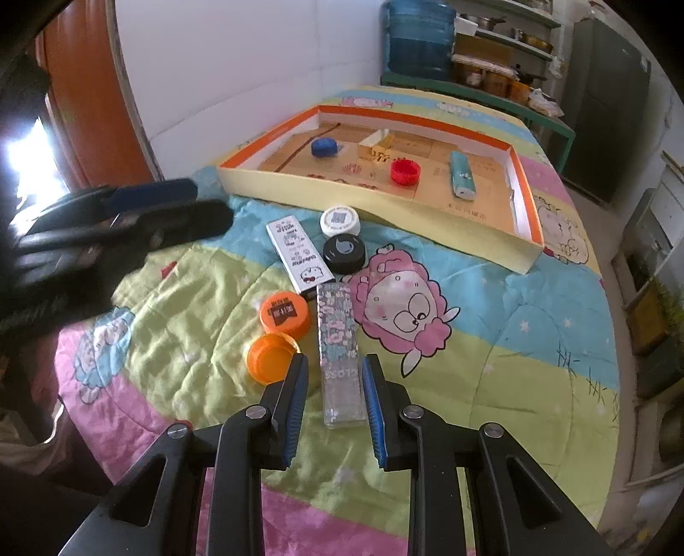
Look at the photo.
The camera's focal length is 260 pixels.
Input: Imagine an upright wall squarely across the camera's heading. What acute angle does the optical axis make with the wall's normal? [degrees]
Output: 52 deg
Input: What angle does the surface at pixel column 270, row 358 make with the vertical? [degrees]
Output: 78 deg
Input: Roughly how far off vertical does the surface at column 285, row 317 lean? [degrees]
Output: 88 deg
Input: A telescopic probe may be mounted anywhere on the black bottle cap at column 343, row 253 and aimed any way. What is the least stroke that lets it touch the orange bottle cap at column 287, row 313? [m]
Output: 0.033 meters
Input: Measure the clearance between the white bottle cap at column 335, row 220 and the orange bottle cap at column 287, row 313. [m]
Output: 0.058 meters
